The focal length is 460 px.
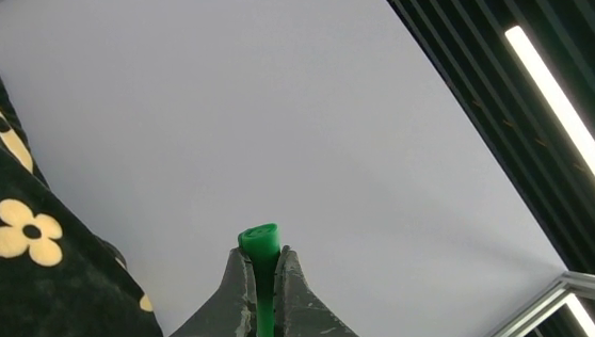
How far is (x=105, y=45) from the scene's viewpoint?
803 millimetres

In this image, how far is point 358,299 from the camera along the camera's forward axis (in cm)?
84.5

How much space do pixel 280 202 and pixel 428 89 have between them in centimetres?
34.9

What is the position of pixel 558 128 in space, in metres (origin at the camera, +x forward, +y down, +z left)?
(2.712, -0.221, -1.470)

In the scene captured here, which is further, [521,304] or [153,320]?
[521,304]

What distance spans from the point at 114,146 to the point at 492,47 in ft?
8.442

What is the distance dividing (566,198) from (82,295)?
2.998 m

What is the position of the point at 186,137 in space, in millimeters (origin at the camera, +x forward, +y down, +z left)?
(815, -55, 200)

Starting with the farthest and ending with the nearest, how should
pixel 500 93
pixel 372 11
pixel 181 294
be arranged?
1. pixel 500 93
2. pixel 372 11
3. pixel 181 294

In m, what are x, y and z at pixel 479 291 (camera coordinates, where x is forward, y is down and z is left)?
(0.883, 0.235, -0.344)

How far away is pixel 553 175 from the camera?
2.911m

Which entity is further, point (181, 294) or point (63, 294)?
point (181, 294)

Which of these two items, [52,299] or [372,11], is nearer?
[52,299]

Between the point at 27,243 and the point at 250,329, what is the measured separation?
618 mm

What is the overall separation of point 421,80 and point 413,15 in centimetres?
262.0

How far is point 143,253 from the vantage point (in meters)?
0.790

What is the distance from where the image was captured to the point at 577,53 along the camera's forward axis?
2.332 m

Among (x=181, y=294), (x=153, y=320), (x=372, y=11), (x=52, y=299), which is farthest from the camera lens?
(x=372, y=11)

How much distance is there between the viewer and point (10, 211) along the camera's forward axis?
587 mm

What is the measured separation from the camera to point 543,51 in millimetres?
2530

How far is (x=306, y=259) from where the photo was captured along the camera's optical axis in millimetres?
835

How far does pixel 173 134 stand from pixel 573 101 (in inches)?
93.41

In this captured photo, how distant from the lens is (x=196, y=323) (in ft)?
0.282
